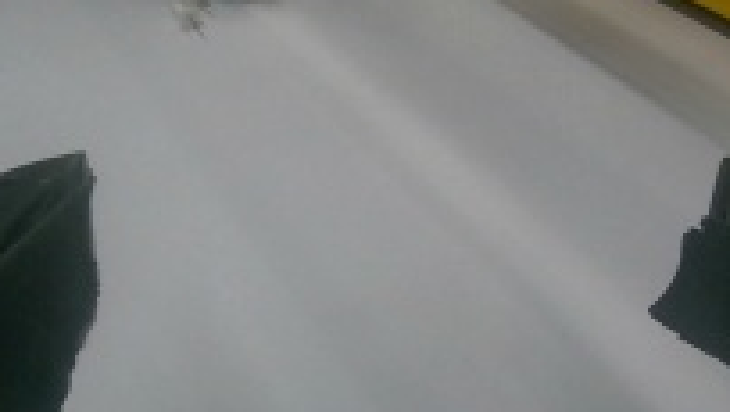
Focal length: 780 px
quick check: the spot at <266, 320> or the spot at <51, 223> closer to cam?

The spot at <51, 223> is nearer the lens.

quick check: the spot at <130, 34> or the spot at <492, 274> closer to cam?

The spot at <492, 274> is nearer the lens.

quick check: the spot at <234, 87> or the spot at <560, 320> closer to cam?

The spot at <560, 320> is nearer the lens.

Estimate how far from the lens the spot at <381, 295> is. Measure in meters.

It's 0.201 m away.

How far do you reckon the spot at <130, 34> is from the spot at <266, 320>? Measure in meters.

roughly 0.148 m

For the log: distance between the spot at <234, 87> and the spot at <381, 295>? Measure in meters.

Looks like 0.103 m.

